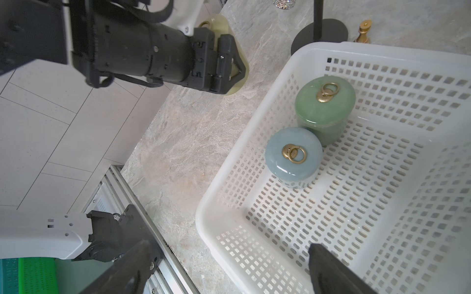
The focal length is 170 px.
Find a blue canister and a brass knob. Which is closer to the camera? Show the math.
Blue canister: pixel (293, 151), depth ≈ 24.3 cm
Brass knob: pixel (365, 26), depth ≈ 30.3 cm
Comparison: 24.3 < 30.3
Closer: blue canister
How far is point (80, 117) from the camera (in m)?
0.525
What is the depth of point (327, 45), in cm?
25.5
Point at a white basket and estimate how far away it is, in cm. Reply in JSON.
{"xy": [385, 205], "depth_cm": 25.0}
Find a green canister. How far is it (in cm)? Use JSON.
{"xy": [326, 99], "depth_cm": 24.1}
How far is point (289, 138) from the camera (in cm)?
25.4
